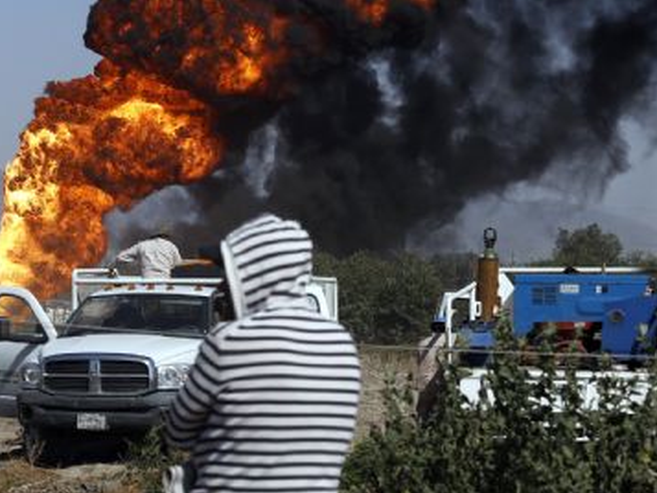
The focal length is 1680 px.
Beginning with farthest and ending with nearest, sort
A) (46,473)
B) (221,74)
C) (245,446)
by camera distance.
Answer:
(221,74)
(46,473)
(245,446)

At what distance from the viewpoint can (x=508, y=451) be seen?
8.56 meters

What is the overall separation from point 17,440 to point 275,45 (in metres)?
16.8

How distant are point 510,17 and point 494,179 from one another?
3.79 metres

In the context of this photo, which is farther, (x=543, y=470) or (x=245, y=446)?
(x=543, y=470)

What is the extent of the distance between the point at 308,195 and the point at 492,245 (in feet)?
64.6

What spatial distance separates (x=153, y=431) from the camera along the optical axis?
1171 cm

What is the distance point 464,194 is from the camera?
37218 mm

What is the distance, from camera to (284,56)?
3391 cm

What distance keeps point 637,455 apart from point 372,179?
2850 centimetres

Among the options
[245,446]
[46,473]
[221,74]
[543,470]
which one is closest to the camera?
[245,446]

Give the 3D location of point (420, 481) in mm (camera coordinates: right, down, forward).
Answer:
(473, 1214, 8758)

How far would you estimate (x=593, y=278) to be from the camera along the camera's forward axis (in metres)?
17.9

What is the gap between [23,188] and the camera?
112 feet

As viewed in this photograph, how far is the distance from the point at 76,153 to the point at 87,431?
1836 cm

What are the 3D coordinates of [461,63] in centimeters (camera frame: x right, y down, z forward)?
(270, -376, 3492)

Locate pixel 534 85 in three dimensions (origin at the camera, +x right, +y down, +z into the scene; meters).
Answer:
(4.24, -3.33, 35.28)

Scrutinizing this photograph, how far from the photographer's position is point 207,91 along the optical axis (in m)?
33.8

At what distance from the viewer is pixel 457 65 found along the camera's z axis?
34980 millimetres

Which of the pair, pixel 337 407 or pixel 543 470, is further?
pixel 543 470

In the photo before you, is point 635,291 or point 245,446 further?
point 635,291

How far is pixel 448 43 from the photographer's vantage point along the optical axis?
34493 mm

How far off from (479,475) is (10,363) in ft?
31.0
